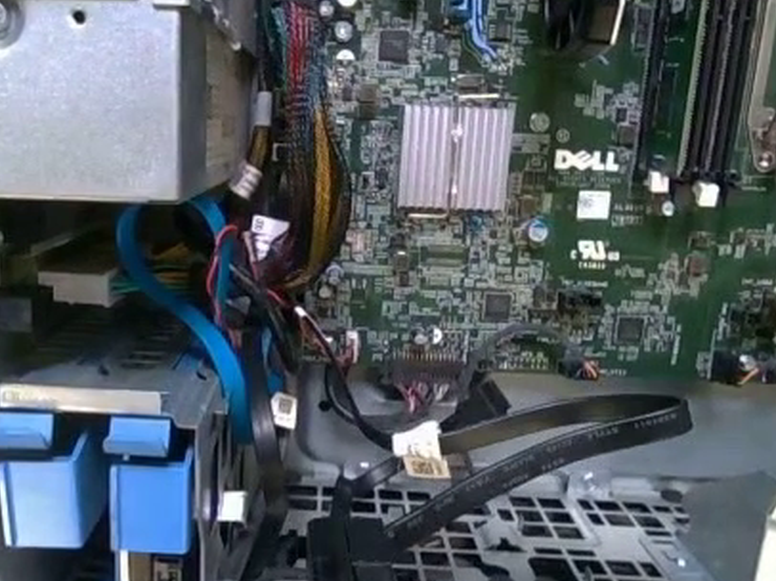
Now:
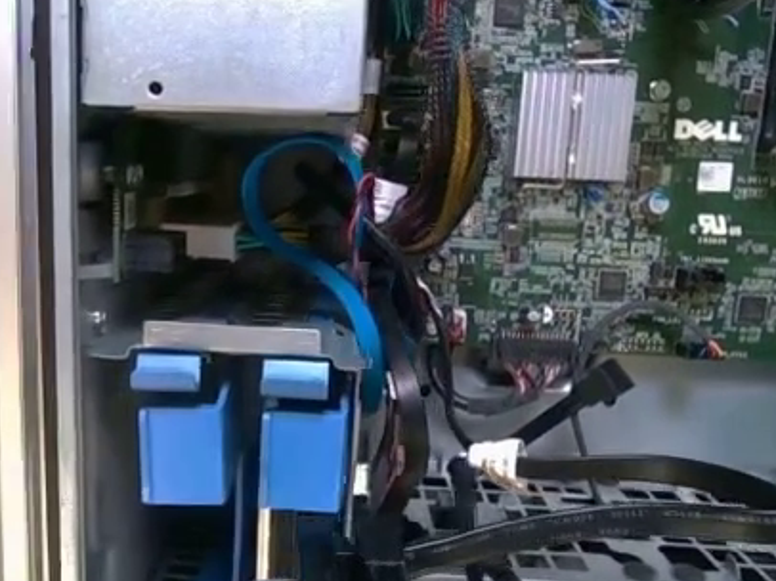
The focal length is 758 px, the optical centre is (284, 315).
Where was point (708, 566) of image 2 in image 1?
[569, 578]
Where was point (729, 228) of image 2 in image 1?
[607, 253]
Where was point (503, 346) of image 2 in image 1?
[394, 366]
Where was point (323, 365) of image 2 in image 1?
[164, 423]
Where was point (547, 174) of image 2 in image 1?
[431, 204]
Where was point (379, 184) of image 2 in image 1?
[260, 221]
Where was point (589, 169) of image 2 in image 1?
[470, 199]
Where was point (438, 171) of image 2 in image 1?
[303, 218]
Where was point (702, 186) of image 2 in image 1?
[581, 213]
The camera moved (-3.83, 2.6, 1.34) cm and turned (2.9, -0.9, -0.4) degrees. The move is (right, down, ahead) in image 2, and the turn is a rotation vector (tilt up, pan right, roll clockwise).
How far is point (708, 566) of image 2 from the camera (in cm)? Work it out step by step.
Match in image 1: (569, 578)
Lens distortion: small
With the camera's turn undone = (569, 578) rotated by (-2.9, 0.9, 0.4) degrees = (586, 626)
Parallax in x = 586 − 708 = -122 px
Pixels from centre = 586 − 284 = 302 px
Depth = (focal length × move right − pixels from centre × move ahead) / parallax = (758 × (-3.83) − 302 × 1.34) / (-122) = (-2903.14 − 404.68) / (-122) = -3307.82 / (-122) = 27.1 cm
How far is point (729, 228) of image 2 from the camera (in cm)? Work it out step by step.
Match in image 1: (607, 253)
Lens distortion: small
With the camera's turn undone = (607, 253) rotated by (-2.9, 0.9, 0.4) degrees = (621, 294)
Parallax in x = 621 − 729 = -108 px
Pixels from centre = 621 − 284 = 337 px
Depth = (focal length × move right − pixels from centre × move ahead) / parallax = (758 × (-3.83) − 337 × 1.34) / (-108) = (-2903.14 − 451.58) / (-108) = -3354.72 / (-108) = 31.1 cm
